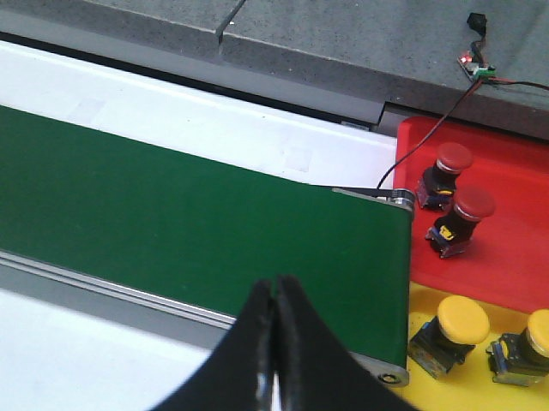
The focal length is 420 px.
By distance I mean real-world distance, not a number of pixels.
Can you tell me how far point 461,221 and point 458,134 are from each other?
0.17m

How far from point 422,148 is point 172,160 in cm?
32.2

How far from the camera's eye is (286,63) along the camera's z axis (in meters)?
0.52

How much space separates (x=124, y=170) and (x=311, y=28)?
12.24 inches

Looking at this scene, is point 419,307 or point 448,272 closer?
point 419,307

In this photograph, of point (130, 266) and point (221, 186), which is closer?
point (130, 266)

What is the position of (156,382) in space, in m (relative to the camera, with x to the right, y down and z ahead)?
(-0.091, 0.148, 0.337)

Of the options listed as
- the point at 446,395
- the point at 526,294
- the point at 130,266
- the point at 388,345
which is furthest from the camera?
the point at 526,294

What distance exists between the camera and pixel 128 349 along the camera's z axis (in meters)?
0.35

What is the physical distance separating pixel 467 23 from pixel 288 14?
25.4 cm

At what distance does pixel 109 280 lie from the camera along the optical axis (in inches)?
12.34

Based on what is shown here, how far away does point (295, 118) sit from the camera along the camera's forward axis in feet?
1.88

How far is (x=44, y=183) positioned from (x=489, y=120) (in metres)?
0.48

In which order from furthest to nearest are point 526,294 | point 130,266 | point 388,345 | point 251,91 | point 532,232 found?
1. point 251,91
2. point 532,232
3. point 526,294
4. point 130,266
5. point 388,345

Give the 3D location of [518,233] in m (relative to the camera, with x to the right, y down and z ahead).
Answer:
(0.272, 0.042, 0.470)

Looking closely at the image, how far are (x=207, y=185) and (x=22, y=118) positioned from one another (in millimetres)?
201

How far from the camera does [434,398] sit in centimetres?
34.7

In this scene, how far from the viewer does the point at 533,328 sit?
0.32 metres

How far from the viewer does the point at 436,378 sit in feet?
1.17

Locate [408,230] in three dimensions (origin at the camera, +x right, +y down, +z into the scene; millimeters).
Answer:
(121, 31, 373)

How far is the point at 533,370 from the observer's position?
0.33 metres

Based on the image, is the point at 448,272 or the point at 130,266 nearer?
the point at 130,266

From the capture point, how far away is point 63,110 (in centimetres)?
53.7
